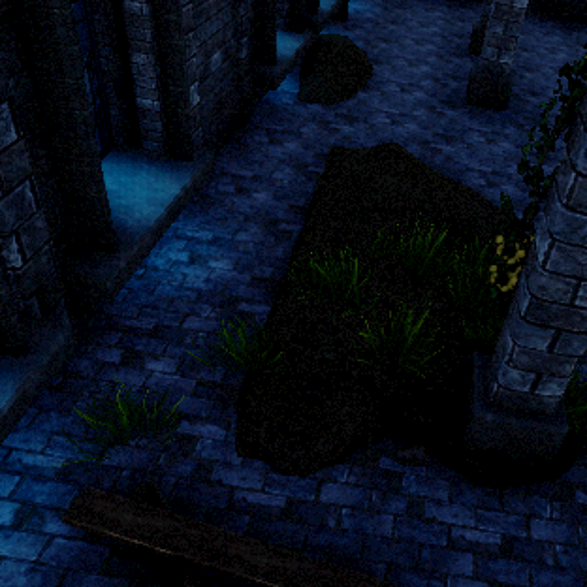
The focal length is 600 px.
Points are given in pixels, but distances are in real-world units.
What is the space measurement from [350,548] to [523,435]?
1477 mm

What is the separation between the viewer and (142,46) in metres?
5.90

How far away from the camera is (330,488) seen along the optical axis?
4.12 metres

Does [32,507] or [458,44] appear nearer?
[32,507]

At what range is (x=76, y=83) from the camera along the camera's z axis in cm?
445

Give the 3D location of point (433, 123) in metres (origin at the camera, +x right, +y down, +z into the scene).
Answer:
(2.29, -2.65, 9.70)

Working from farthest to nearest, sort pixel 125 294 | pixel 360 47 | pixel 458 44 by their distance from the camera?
pixel 458 44, pixel 360 47, pixel 125 294

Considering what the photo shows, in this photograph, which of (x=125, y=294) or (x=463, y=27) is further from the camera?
(x=463, y=27)

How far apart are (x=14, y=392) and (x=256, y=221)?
11.6 ft

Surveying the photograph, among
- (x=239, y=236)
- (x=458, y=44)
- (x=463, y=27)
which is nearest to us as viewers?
(x=239, y=236)

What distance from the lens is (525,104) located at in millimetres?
10833

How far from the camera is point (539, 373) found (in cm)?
382

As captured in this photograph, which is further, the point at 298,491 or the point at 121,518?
the point at 298,491

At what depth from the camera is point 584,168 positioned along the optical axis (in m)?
3.03

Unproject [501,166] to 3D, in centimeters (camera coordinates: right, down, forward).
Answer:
(305, -182, 862)

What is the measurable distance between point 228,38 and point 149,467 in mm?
5618

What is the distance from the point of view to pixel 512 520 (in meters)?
3.89

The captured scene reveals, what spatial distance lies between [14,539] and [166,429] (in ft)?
3.73

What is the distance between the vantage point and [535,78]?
39.8 feet

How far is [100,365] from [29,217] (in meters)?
1.23

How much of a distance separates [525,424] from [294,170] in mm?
4964

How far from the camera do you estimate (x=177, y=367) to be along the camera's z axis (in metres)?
5.06

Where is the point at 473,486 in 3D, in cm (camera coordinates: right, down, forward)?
(132, 142, 412)
